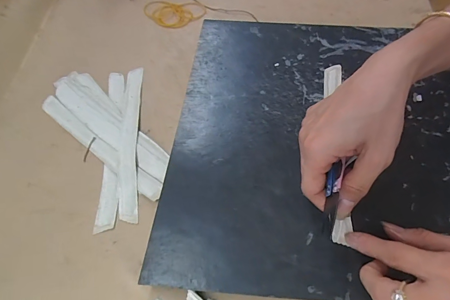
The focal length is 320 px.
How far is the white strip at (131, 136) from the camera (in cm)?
33.8
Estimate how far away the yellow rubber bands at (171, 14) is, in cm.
44.2
